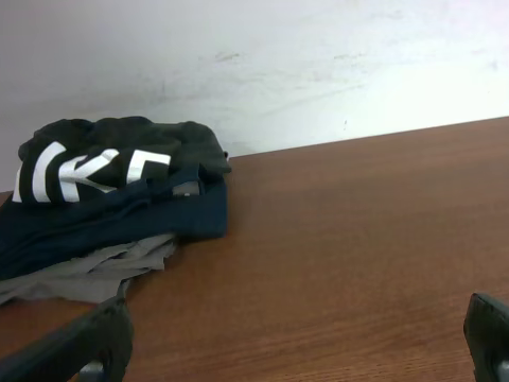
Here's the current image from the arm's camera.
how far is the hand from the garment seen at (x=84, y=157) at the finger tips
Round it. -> About 15 inches
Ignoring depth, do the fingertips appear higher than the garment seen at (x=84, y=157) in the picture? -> No
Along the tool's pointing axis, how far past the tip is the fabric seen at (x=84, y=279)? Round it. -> About 8 inches
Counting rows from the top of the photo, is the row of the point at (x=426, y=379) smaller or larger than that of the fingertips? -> Larger
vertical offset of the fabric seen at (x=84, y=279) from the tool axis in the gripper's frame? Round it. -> Down 6 inches
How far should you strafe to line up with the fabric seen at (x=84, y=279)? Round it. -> Left 8 inches
